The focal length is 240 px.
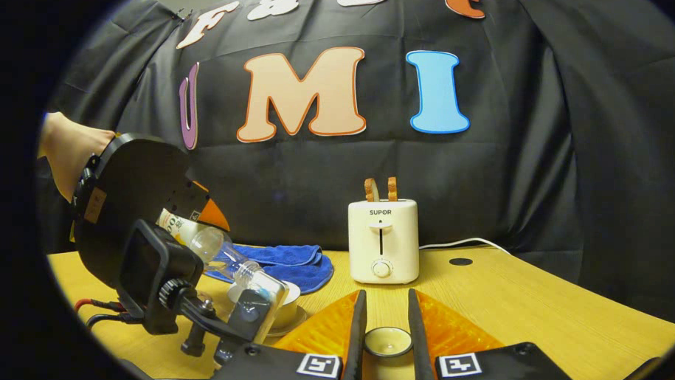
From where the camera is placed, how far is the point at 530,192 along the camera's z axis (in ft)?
1.660

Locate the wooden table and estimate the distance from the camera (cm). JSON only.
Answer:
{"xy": [544, 310], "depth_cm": 18.6}

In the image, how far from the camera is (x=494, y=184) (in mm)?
544

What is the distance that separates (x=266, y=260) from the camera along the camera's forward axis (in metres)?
0.500

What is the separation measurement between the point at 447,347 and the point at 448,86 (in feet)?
2.317

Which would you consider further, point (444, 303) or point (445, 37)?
point (445, 37)

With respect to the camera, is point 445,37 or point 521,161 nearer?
point 521,161

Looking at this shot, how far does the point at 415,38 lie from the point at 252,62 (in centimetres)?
53.7

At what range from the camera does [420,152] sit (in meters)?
0.598

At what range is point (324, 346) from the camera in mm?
76

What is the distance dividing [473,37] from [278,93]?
682 millimetres

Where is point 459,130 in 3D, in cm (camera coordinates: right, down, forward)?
(32.9, -18.8, 56.5)

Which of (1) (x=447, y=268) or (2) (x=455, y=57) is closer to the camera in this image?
(1) (x=447, y=268)

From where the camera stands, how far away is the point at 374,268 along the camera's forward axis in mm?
390

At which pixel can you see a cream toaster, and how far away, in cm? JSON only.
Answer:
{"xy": [383, 241], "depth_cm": 39.8}

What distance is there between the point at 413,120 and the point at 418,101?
0.228 feet

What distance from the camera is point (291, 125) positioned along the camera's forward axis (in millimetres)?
644

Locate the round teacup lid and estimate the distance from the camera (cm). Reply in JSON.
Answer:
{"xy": [388, 342], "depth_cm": 9.8}

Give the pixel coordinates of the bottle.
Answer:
(220, 251)

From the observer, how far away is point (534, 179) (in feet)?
1.626

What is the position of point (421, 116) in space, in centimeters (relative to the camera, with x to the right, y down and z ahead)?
(22.4, -23.3, 59.0)

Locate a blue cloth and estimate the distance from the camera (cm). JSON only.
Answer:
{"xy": [286, 262], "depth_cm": 50.1}
